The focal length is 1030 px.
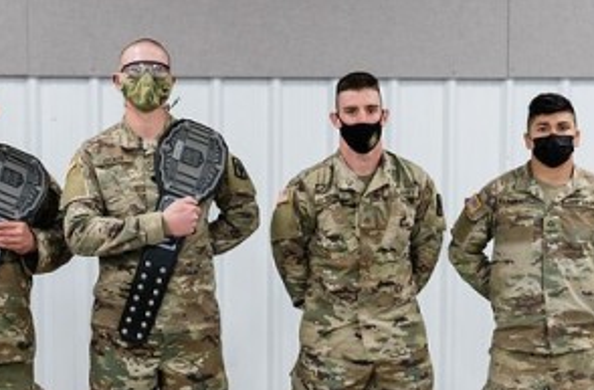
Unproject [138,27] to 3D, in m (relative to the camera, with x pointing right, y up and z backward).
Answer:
(-0.83, 0.87, -5.45)

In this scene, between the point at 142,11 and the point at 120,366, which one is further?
the point at 142,11

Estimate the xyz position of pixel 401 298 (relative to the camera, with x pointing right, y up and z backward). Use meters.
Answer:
(0.35, -0.34, -3.43)

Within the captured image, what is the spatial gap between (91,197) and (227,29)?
2.46m

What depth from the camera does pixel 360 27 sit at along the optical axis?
564 centimetres

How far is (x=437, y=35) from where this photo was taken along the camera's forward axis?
5.72 meters

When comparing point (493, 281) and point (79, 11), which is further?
point (79, 11)

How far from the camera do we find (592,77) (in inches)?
232

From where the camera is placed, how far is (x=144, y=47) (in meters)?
3.33

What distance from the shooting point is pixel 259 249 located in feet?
18.4

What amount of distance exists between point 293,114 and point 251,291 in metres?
0.99

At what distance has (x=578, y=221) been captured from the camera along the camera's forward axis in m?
3.49

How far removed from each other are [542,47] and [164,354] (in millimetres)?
3401

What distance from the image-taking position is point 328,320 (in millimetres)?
3407

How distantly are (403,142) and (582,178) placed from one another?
7.34 feet

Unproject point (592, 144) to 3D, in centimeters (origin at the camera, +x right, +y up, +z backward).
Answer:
(166, 28, -592)

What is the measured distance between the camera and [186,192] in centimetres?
327

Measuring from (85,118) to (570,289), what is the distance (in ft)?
9.56

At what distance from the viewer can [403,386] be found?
337 centimetres

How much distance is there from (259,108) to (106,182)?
238 centimetres

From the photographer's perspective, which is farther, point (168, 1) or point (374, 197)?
point (168, 1)
